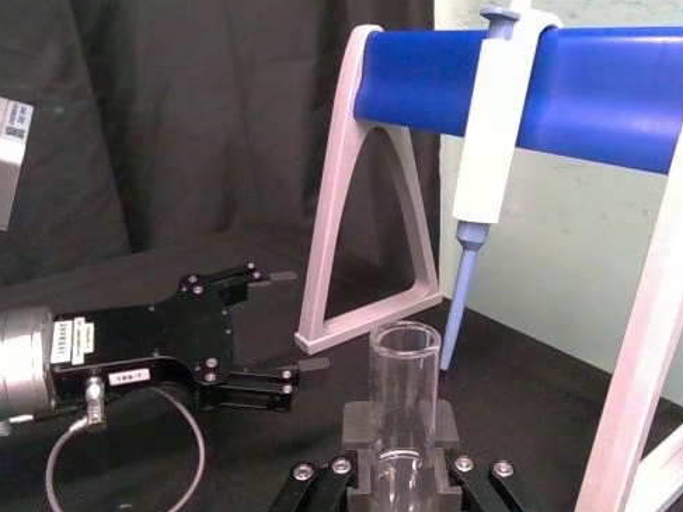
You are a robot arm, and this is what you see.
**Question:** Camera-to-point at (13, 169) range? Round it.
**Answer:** Around 0.21 m.

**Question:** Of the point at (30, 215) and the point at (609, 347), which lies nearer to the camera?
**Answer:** The point at (30, 215).

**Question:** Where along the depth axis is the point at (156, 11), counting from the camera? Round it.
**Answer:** Around 0.67 m.

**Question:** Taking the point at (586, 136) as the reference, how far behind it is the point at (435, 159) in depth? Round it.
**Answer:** Around 0.58 m.

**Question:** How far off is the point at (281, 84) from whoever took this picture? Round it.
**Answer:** Around 0.77 m.

